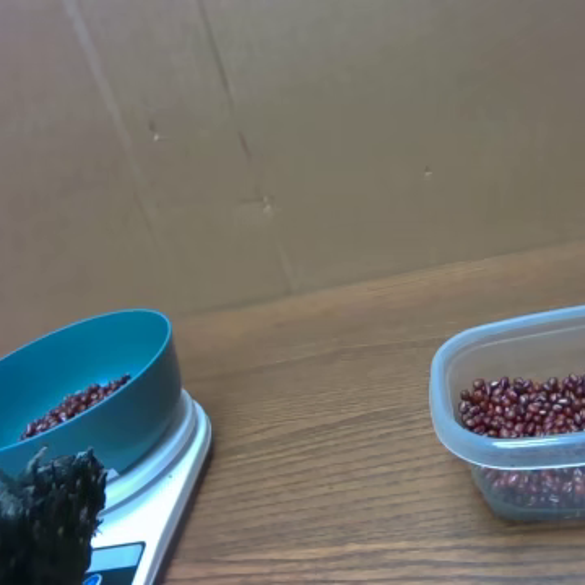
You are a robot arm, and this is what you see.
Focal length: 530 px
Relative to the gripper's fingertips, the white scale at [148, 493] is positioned 15 cm left, 20 cm down and 19 cm forward.
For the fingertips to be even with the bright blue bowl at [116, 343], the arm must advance 31 cm.
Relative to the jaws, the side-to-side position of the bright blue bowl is 21 cm left.
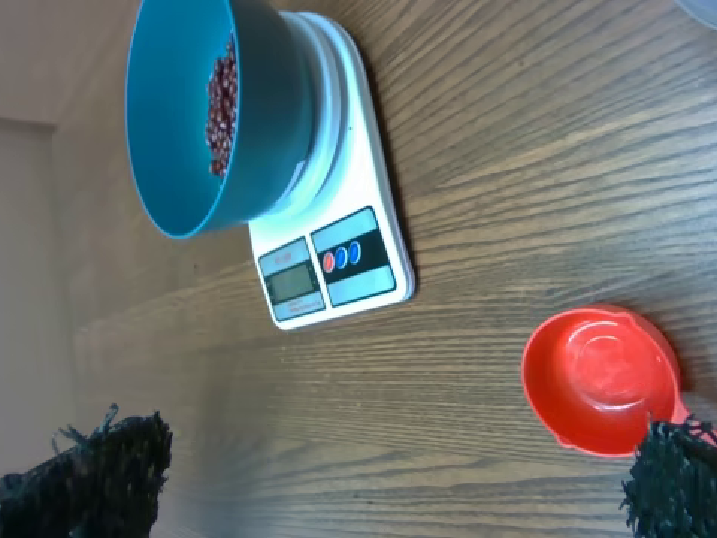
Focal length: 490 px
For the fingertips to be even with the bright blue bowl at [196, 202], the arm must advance 27 cm.
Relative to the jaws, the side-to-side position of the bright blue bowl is 16 cm left.
